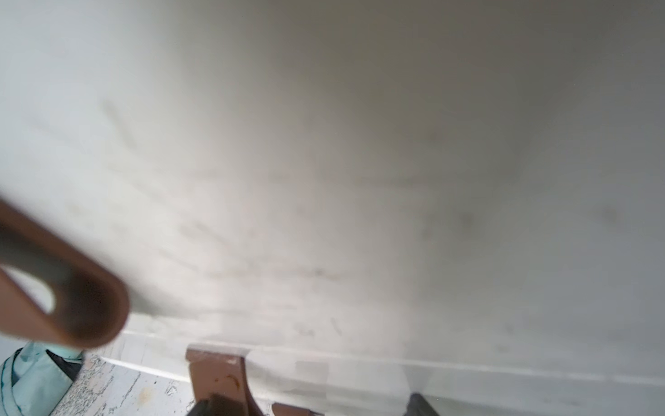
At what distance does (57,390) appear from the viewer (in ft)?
0.761

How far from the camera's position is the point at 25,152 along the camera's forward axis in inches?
1.67

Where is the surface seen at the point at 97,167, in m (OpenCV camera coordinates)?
(-0.036, -0.006, 0.044)

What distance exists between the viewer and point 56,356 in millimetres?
237

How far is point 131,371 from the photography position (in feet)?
0.776

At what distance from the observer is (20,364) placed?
23.1 centimetres

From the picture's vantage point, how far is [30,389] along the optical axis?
22.0cm

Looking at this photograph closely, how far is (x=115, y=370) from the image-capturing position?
0.788ft

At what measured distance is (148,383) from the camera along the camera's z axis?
0.228 metres

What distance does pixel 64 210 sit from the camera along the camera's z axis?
0.157 ft
